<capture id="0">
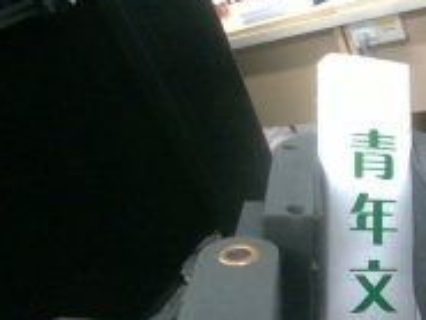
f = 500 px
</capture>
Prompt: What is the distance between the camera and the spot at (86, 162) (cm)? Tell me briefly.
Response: About 146 centimeters.

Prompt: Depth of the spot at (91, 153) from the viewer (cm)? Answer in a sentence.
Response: It's 147 centimeters away.

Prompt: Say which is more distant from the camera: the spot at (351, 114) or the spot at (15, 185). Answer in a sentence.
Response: The spot at (15, 185) is more distant.

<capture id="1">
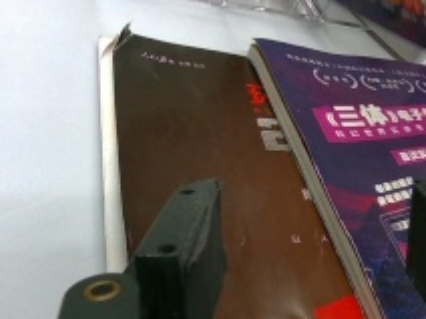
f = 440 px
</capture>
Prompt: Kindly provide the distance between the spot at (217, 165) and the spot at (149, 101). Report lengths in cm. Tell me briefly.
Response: 5 centimeters

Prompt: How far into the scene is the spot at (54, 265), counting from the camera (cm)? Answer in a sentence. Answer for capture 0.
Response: Its depth is about 141 centimeters.

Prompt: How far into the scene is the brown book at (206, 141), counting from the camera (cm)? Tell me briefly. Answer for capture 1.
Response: About 20 centimeters from the camera.

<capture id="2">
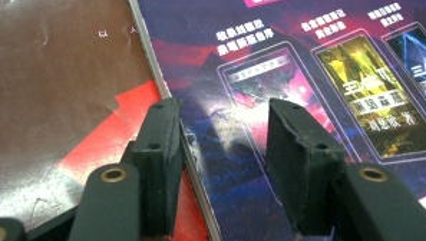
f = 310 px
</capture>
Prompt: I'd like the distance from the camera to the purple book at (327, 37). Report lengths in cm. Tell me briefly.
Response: 15 centimeters or so.

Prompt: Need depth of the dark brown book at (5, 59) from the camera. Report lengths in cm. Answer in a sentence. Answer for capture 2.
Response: It's 11 centimeters away.

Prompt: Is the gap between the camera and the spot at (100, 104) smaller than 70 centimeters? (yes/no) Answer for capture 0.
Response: No.

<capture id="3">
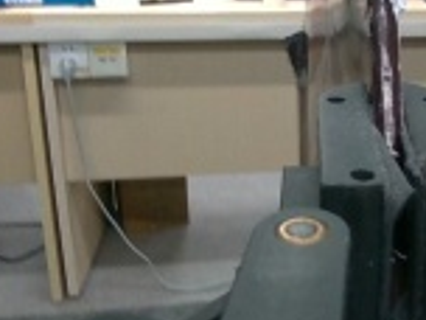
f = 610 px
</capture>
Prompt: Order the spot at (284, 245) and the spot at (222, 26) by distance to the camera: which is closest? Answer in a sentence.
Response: The nearer one is the spot at (284, 245).

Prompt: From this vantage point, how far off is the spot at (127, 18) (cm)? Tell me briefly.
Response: Estimated at 140 centimeters.

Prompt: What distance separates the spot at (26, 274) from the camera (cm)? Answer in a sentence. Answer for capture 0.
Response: I'd estimate 136 centimeters.

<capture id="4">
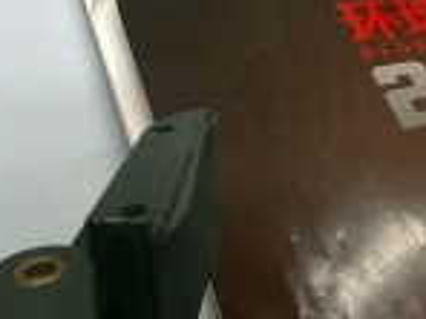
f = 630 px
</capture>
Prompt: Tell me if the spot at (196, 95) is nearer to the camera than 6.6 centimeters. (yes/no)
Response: No.

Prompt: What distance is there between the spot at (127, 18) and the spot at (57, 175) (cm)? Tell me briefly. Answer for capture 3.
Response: ~42 centimeters

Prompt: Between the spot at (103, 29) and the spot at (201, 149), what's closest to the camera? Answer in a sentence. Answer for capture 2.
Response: That's the spot at (201, 149).

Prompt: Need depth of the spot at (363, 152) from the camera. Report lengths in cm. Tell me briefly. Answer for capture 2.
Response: Roughly 11 centimeters from the viewpoint.

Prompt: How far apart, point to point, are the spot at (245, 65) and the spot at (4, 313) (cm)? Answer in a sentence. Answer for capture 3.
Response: They're about 87 centimeters apart.

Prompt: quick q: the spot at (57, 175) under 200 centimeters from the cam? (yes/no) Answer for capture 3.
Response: Yes.

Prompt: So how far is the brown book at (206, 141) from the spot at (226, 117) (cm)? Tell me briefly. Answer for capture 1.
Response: approx 2 centimeters

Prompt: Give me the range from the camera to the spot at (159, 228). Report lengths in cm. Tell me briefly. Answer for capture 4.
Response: Looks like 7 centimeters.

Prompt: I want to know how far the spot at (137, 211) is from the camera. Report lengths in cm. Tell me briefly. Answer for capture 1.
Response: Around 16 centimeters.

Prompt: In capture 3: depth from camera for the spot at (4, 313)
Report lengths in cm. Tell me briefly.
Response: Depth: 169 centimeters.

